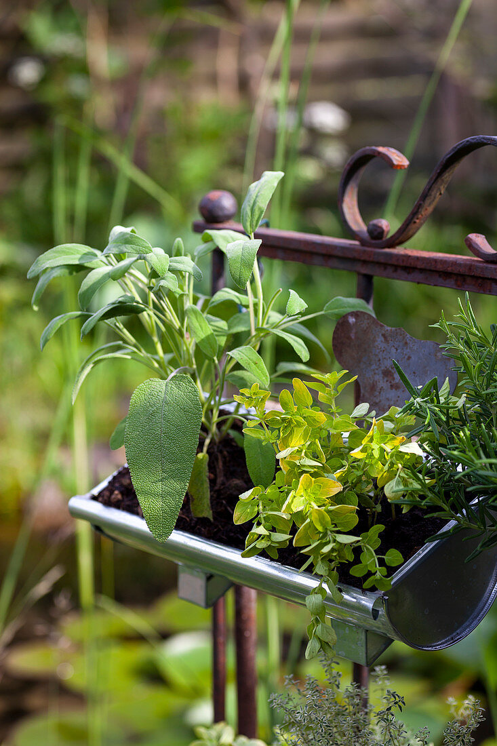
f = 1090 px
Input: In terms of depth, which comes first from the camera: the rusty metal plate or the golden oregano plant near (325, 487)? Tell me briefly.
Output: The nearer one is the golden oregano plant.
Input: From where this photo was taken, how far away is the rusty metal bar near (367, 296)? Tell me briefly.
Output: Roughly 81.9 cm from the viewpoint.
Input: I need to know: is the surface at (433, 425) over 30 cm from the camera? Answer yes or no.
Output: Yes.
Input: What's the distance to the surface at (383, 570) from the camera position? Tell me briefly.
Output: The camera is 60.0 cm from the surface at (383, 570).
